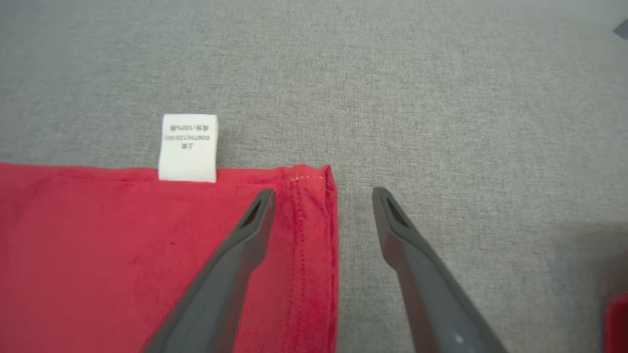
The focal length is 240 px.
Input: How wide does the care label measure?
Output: 0.026 m
